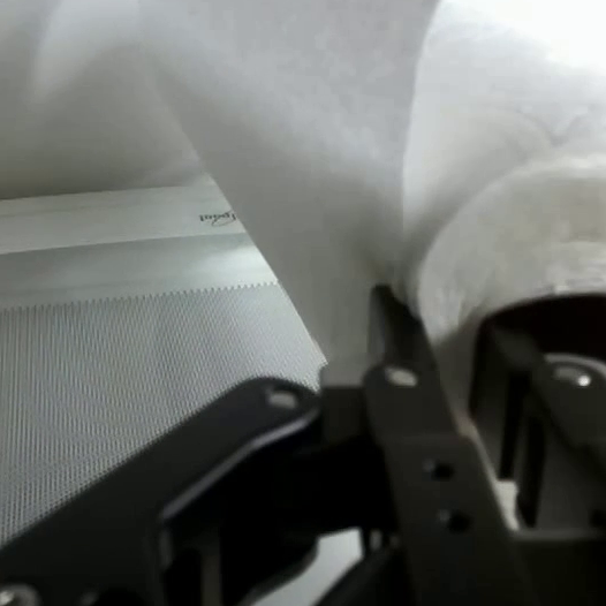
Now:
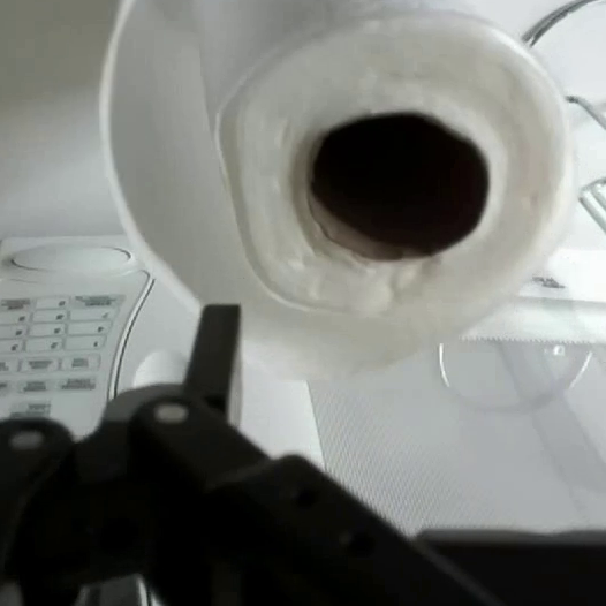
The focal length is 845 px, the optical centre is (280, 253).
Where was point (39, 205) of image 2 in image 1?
out of view
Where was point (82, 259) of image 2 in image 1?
out of view
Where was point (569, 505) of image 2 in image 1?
hidden
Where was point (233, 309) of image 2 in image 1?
on the gripper
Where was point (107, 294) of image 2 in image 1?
out of view
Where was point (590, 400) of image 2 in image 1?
[280, 332]
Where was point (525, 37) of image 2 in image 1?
out of view
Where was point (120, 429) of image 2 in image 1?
on the gripper
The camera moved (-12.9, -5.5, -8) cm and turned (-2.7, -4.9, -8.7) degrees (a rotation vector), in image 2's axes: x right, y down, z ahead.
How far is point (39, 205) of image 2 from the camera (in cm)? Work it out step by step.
Same point in image 1: out of view, so can't triangulate
Estimated depth ~ 50.5 cm
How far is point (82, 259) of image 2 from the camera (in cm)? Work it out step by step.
Same point in image 1: out of view, so can't triangulate
Estimated depth ~ 47.6 cm
